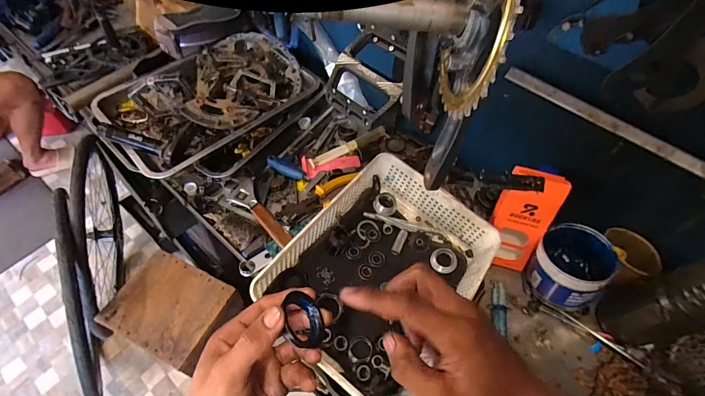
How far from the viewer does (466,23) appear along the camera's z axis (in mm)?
244

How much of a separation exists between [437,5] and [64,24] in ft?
3.811

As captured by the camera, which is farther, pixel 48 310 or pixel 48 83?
pixel 48 310

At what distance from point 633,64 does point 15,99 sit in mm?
2067

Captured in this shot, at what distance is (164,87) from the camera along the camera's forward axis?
0.638 meters

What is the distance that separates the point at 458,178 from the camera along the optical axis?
37.2 centimetres

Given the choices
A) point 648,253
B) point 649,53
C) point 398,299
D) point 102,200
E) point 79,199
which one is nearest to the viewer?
point 398,299

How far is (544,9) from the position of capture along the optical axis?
42.3 centimetres

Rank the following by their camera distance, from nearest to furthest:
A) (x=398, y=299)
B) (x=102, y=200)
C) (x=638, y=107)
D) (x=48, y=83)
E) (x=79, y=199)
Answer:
(x=398, y=299) → (x=638, y=107) → (x=48, y=83) → (x=79, y=199) → (x=102, y=200)

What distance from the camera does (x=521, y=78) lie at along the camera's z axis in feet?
1.601

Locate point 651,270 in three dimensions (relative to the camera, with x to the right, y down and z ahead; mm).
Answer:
(456, 111, 533)

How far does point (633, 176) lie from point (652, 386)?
310 millimetres

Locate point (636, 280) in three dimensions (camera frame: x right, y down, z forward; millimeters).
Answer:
(429, 124, 529)

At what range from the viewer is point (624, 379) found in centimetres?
52.0

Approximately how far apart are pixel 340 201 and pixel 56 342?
1.465 m

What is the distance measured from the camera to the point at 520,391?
269 millimetres

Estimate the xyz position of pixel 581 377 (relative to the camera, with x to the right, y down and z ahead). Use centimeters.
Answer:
(34.4, 27.0, 52.6)

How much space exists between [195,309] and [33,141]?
4.273 ft

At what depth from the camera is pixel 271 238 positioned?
0.607m

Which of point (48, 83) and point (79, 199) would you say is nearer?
point (48, 83)

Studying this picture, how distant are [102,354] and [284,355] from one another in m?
1.356

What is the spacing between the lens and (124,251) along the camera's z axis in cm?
152.5

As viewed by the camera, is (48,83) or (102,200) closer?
(48,83)
